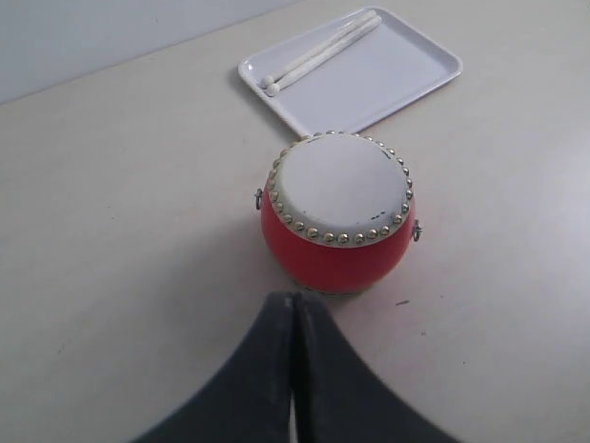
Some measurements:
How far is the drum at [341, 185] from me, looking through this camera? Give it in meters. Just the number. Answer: 0.383
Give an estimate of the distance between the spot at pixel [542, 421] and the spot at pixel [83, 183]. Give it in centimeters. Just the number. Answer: 49.2
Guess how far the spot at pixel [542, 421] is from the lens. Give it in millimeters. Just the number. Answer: 386
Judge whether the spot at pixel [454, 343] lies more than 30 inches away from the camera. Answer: Nope
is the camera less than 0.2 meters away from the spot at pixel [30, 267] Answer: Nope
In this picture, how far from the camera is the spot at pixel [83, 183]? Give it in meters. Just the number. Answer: 0.516
